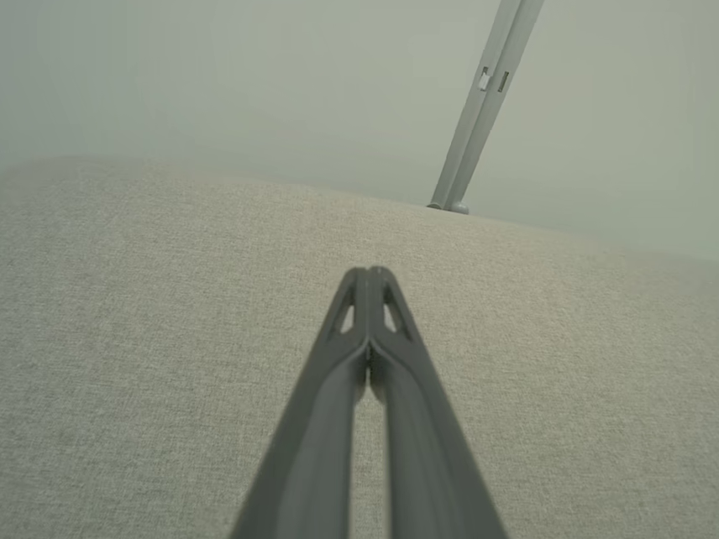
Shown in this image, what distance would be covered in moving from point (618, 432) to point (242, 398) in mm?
253

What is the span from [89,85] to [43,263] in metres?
0.545

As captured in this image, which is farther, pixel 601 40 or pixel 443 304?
pixel 601 40

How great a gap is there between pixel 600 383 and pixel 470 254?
0.541 feet

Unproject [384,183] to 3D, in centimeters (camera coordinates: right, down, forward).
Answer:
(5.1, -17.1, 81.0)

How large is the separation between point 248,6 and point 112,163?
0.356 metres

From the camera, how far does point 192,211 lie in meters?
0.384

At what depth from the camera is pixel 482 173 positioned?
2.687ft

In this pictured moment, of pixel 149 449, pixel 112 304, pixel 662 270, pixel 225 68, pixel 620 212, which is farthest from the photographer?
pixel 620 212

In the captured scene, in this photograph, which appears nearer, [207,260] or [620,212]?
[207,260]

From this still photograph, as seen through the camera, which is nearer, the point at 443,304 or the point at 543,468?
the point at 543,468

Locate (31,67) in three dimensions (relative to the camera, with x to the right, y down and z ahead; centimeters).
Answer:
(-55.1, -34.0, 65.5)

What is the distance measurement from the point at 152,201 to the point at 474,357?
1.060ft

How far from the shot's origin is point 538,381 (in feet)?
0.983

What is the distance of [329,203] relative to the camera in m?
0.461

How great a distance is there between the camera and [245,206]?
0.412 metres

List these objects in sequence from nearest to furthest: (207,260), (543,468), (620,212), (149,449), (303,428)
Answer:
(303,428)
(149,449)
(543,468)
(207,260)
(620,212)

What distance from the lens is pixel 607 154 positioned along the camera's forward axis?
800mm

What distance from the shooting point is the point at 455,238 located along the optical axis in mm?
448

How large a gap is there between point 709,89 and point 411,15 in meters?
0.574

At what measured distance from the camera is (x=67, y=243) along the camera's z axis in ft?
1.040

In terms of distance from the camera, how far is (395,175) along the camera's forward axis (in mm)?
800

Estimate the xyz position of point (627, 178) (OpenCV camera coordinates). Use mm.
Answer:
(552, -188, 829)
